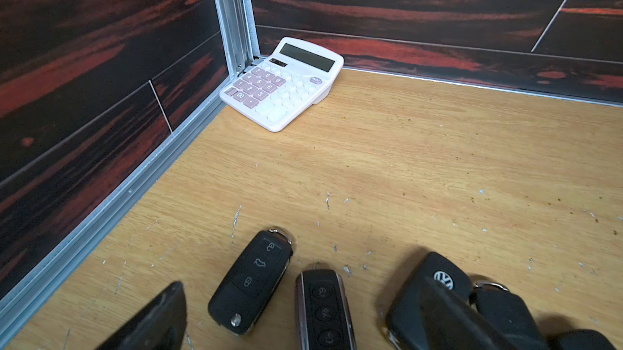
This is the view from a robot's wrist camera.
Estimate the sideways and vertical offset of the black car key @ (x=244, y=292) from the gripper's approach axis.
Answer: Go 3.8 cm to the left and 6.5 cm down.
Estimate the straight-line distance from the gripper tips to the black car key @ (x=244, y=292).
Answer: About 8.7 cm.
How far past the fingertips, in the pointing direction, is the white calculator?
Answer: That'd be 29.0 cm.
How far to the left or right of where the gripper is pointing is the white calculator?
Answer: My estimate is 1.3 cm to the left.
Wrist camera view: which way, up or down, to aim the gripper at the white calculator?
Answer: Direction: up.
